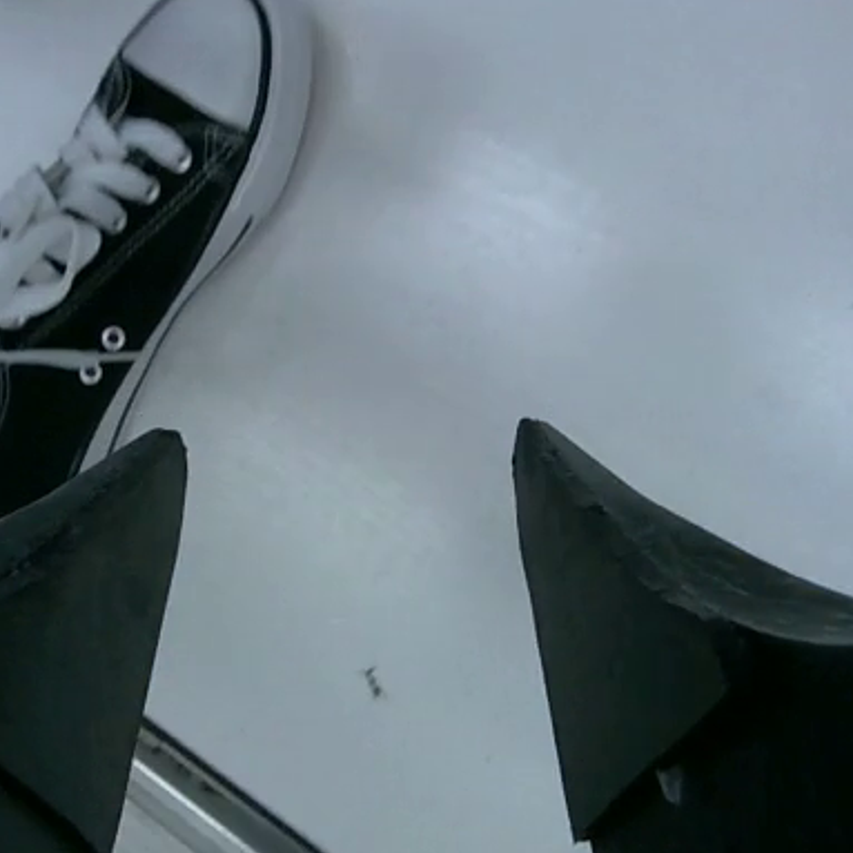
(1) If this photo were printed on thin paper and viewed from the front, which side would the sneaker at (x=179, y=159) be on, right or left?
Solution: Left.
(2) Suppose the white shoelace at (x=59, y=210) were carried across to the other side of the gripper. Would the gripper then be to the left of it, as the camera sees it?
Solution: Yes.
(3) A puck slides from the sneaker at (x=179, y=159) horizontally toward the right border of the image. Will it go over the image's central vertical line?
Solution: Yes.
